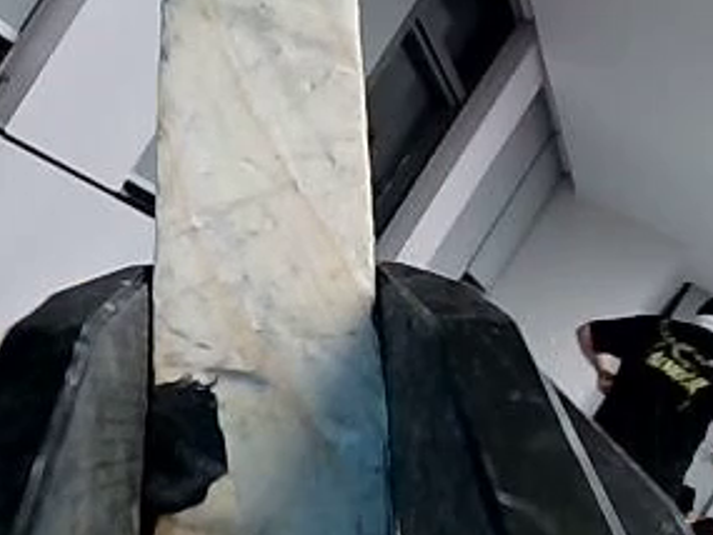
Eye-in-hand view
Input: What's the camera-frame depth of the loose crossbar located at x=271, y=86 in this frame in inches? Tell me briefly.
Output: About 4.0 in.
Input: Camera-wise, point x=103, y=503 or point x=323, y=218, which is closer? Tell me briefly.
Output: point x=103, y=503
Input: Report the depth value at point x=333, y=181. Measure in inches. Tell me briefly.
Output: Somewhere near 4.0 in.
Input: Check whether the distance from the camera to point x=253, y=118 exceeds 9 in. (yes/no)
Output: No.
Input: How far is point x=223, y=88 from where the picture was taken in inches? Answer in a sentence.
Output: It's 4.0 in away.
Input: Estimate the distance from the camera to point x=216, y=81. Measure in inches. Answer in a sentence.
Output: It's roughly 4.0 in from the lens.
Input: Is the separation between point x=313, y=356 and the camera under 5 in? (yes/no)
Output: Yes.
